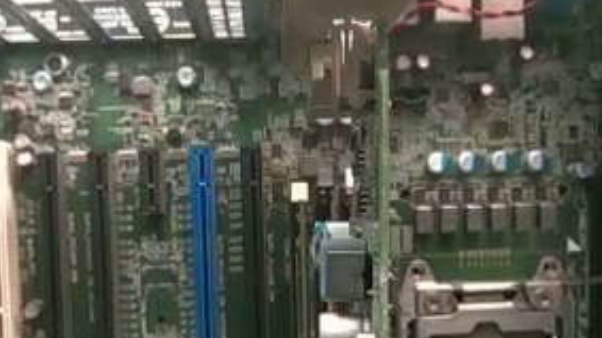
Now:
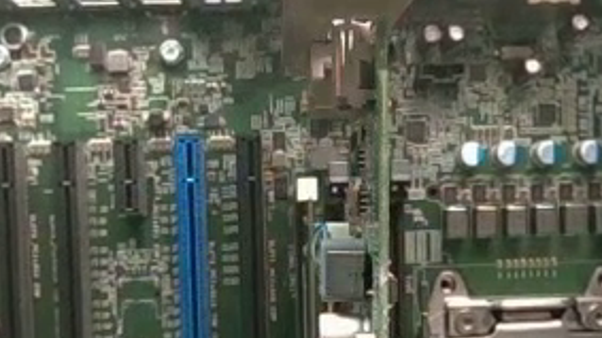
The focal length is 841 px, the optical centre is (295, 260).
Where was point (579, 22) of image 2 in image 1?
[526, 52]
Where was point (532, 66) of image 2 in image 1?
[487, 90]
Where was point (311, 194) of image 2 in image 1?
[302, 196]
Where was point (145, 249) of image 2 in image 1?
[165, 242]
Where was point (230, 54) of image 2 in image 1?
[235, 79]
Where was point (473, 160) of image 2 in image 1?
[438, 167]
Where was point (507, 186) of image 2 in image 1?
[467, 188]
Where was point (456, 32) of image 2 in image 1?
[423, 61]
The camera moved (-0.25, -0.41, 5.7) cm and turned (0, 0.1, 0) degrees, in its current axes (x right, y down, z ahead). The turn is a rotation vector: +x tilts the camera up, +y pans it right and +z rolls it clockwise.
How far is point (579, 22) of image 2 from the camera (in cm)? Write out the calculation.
In image 1: (526, 52)
Lens distortion: small
With the camera's turn undone = (526, 52) rotated by (0, -0.1, 0) degrees = (524, 52)
Parallax in x = 524 - 579 = -55 px
Pixels from centre = 524 - 295 = 229 px
Depth = (focal length · move right - pixels from centre · move ahead) / parallax = (841 · (-0.25) - 229 · 5.7) / (-55) = (-210.25 - 1305.3) / (-55) = -1515.55 / (-55) = 27.6 cm
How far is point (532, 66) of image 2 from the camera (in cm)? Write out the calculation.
In image 1: (487, 90)
Lens distortion: small
With the camera's turn undone = (487, 90) rotated by (0, -0.1, 0) degrees = (485, 90)
Parallax in x = 485 - 532 = -47 px
Pixels from centre = 485 - 295 = 190 px
Depth = (focal length · move right - pixels from centre · move ahead) / parallax = (841 · (-0.25) - 190 · 5.7) / (-47) = (-210.25 - 1083) / (-47) = -1293.25 / (-47) = 27.5 cm
